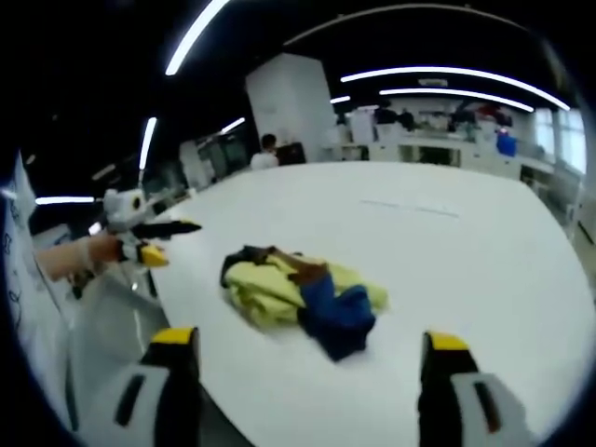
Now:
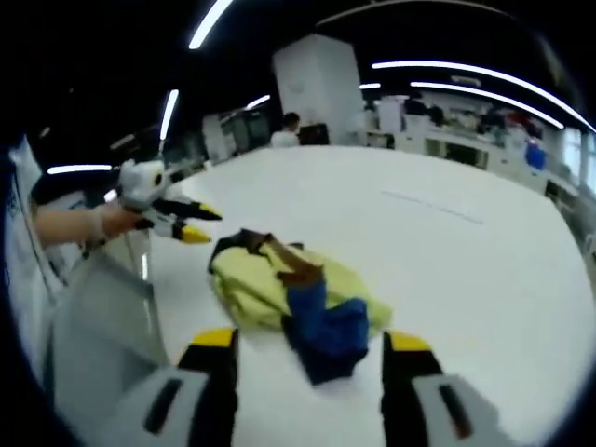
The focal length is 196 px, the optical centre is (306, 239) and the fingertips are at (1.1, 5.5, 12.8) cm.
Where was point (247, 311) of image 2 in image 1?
[268, 310]
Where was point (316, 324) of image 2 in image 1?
[328, 311]
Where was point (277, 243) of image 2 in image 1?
[281, 253]
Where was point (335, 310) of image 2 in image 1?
[342, 296]
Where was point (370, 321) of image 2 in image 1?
[371, 303]
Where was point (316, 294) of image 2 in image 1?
[324, 286]
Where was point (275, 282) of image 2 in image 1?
[288, 283]
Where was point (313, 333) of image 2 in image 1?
[326, 318]
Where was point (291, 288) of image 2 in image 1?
[302, 285]
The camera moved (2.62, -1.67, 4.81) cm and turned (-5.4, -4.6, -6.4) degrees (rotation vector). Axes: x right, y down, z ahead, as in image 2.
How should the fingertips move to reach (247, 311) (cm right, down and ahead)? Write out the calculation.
In image 1: (268, 310)
Lens distortion: small
Corrected for the turn = (268, 310) rotated by (5.4, 4.6, 6.4) degrees = (279, 285)
Shift in x = 279 - 247 = 32 px
Pixels from centre = 279 - 306 = -27 px
Depth = (focal length * move right - pixels from centre * move ahead) / shift = (196 * 2.62 - (-27) * 4.81) / 32 = (513.52 - (-129.87)) / 32 = 643.39 / 32 = 20.1 cm
Right of the camera ≈ -6.6 cm
Down from the camera ≈ 8.0 cm
From the fingertips = (right, down, depth) - fingertips = (-6.6, 8.0, 20.1) - (1.1, 5.5, 12.8) = (-7.7, 2.5, 7.3) cm
Between the fingers? no
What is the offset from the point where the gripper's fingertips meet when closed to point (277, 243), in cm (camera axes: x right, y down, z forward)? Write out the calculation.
In image 1: (281, 253)
Lens distortion: small
Corrected for the turn = (281, 253) rotated by (5.4, 4.6, 6.4) degrees = (297, 233)
Shift in x = 297 - 277 = 20 px
Pixels from centre = 297 - 306 = -9 px
Depth = (focal length * move right - pixels from centre * move ahead) / shift = (196 * 2.62 - (-9) * 4.81) / 20 = (513.52 - (-43.29)) / 20 = 556.81 / 20 = 27.8 cm
Right of the camera = (x - centre x) * depth / focal length = (277 - 306) * 27.8 / 196 = -4.1 cm
Down from the camera = (y - centre y) * depth / focal length = (243 - 239) * 27.8 / 196 = 0.6 cm
From the fingertips = (right, down, depth) - fingertips = (-4.1, 0.6, 27.8) - (1.1, 5.5, 12.8) = (-5.2, -4.9, 15.0) cm
Between the fingers? no
